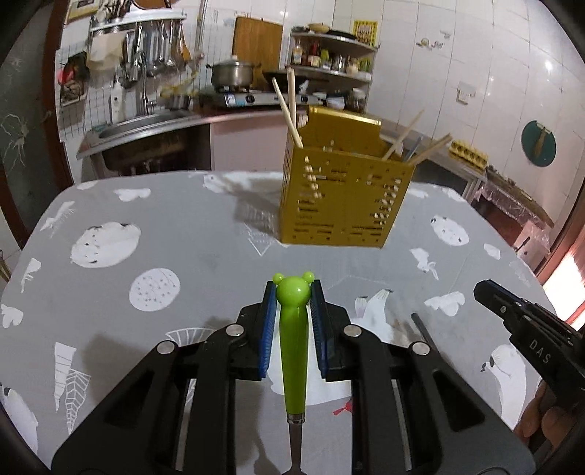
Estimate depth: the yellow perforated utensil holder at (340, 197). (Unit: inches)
approximately 10.2 in
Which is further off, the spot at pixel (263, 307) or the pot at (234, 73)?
the pot at (234, 73)
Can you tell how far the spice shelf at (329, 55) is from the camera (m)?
approximately 1.506 m
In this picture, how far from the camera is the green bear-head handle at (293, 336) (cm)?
approximately 10.6 cm
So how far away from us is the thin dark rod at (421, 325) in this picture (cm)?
approximately 21.4 cm
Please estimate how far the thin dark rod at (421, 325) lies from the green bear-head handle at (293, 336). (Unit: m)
approximately 0.190 m
